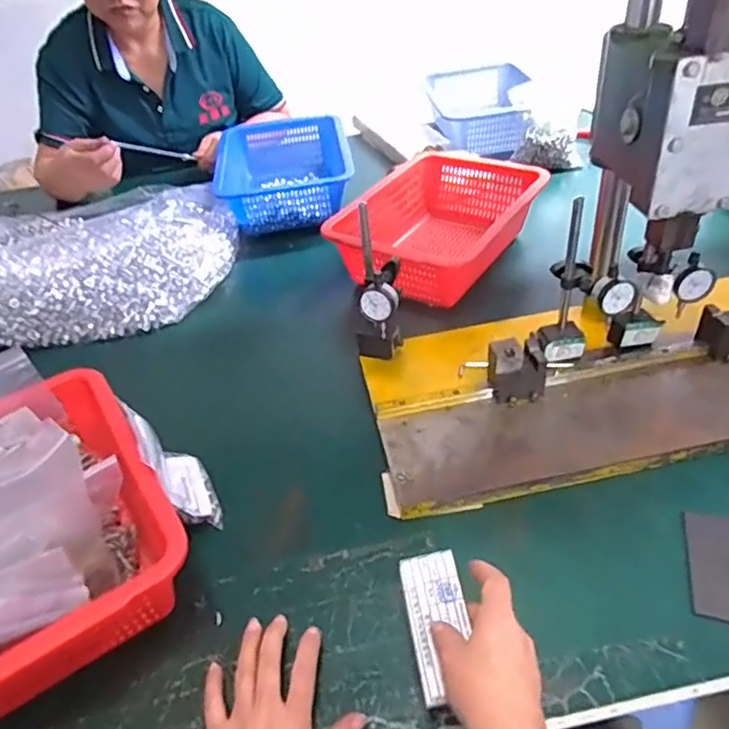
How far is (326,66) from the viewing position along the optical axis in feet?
4.653

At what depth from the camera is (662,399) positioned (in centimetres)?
62.9

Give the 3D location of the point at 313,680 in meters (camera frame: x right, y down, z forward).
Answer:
(-0.039, 0.237, 0.452)

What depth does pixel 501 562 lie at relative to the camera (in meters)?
0.531

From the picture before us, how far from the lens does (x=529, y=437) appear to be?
61.5 cm

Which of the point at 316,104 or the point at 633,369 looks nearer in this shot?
the point at 633,369

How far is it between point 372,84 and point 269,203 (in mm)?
578

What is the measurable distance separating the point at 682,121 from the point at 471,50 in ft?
3.465

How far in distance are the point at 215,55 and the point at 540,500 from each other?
1.205 m

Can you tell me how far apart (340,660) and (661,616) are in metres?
0.258

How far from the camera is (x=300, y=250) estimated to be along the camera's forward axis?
1042 millimetres

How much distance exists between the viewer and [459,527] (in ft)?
1.848

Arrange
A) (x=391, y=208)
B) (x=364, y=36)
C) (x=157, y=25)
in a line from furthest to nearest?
(x=364, y=36) → (x=157, y=25) → (x=391, y=208)

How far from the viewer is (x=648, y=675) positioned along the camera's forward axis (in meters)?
0.448

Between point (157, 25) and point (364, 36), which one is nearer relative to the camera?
point (157, 25)

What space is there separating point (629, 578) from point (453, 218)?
2.413ft

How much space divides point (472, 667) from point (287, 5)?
1397mm

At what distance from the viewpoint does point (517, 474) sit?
584mm

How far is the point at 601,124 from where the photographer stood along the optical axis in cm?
62.8

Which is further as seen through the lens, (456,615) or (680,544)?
(680,544)

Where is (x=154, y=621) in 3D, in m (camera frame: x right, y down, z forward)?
(-0.179, 0.218, 0.512)

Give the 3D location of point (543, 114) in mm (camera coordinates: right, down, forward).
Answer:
(340, -476, 1147)

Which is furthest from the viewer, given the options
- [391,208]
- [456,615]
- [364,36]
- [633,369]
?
[364,36]
